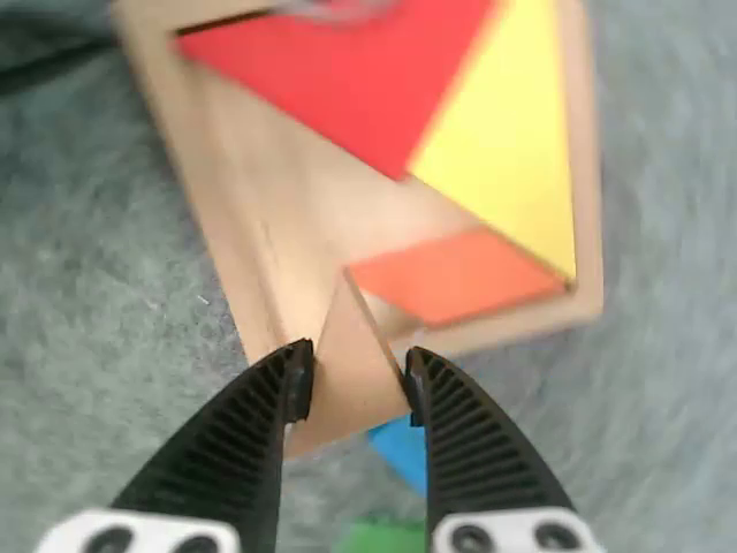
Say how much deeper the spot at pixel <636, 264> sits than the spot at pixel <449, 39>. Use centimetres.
4.5
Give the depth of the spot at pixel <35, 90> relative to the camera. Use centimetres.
13.8
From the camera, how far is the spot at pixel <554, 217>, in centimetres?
16.6
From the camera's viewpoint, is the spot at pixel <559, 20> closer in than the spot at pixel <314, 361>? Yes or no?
no
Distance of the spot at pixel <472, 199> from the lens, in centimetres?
15.9
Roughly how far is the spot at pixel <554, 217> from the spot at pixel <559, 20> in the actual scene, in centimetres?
5.7
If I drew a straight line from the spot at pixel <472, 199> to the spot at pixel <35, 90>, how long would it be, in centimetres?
12.5
